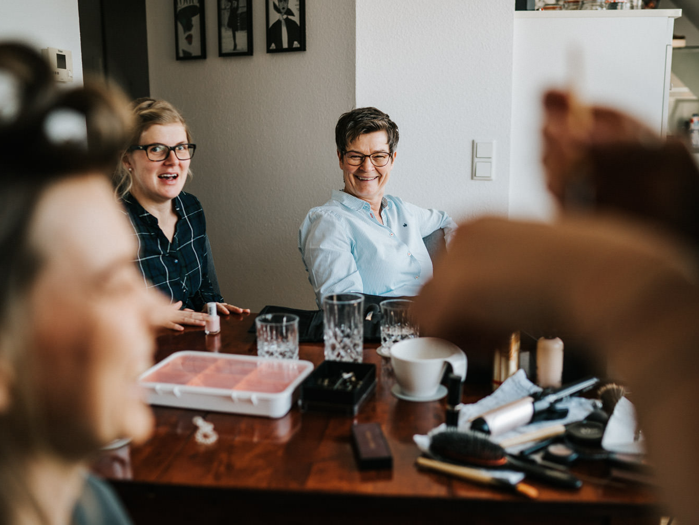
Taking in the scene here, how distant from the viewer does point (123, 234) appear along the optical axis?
20.7 inches

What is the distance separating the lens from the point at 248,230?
320 centimetres

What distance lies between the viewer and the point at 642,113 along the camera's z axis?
326 millimetres

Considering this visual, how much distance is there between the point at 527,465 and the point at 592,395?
382 millimetres

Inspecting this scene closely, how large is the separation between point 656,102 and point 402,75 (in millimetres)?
1134

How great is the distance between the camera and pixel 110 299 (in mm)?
484

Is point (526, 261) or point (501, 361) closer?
point (526, 261)

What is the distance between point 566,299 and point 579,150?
0.08 m

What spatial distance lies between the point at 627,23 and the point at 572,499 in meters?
2.35

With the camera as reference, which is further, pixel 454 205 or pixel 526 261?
pixel 454 205

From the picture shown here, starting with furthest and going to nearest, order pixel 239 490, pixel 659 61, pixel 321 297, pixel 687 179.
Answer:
pixel 659 61
pixel 321 297
pixel 239 490
pixel 687 179

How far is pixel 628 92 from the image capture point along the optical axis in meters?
2.71

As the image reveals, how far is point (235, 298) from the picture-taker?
10.8ft

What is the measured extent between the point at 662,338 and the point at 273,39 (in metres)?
2.92

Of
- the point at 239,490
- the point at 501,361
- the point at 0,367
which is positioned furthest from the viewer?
the point at 501,361

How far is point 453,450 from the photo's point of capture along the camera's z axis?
102 centimetres

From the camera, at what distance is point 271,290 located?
322 cm

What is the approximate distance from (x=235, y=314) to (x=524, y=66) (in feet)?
5.50

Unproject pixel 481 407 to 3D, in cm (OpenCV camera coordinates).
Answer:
(26, 29, 124)

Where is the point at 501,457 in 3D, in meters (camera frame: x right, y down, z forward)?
(0.25, 0.32, 1.02)

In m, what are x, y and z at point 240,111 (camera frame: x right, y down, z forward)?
(-0.55, -0.76, 3.09)

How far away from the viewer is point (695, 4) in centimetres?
476

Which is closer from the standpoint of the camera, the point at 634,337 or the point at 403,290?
the point at 634,337
